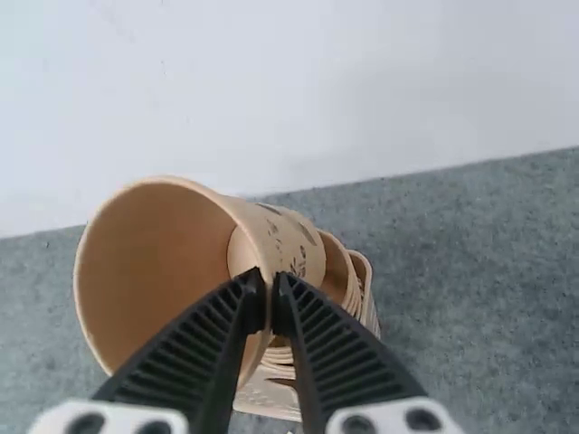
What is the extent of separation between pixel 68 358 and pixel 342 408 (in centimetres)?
47.9

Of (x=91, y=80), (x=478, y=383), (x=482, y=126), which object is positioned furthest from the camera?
(x=482, y=126)

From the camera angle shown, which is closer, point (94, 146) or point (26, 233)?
point (94, 146)

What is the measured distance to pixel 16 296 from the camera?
542mm

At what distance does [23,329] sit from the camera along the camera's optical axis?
50.5 centimetres

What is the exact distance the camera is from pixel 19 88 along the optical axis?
1.291 ft

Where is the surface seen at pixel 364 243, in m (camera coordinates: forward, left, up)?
(0.433, -0.069, -0.028)

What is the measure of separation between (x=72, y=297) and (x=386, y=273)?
388 millimetres

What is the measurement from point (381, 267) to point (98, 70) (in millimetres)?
328

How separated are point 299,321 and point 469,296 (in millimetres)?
308

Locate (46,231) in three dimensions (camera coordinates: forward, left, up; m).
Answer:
(0.603, 0.372, -0.020)

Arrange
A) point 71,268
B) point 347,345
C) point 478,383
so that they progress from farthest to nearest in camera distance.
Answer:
point 71,268 > point 478,383 > point 347,345

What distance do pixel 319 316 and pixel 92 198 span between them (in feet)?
1.69

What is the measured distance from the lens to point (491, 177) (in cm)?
43.8

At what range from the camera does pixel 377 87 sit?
397 millimetres

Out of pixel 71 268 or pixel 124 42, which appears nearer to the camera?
pixel 124 42

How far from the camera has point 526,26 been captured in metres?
0.35

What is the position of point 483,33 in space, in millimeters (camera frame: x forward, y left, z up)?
(357, -161, 161)

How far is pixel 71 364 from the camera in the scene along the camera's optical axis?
0.45m

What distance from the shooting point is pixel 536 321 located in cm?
34.2

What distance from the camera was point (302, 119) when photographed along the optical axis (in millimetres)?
430

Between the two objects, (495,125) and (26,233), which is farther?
(26,233)

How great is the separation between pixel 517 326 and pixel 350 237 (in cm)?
17.5
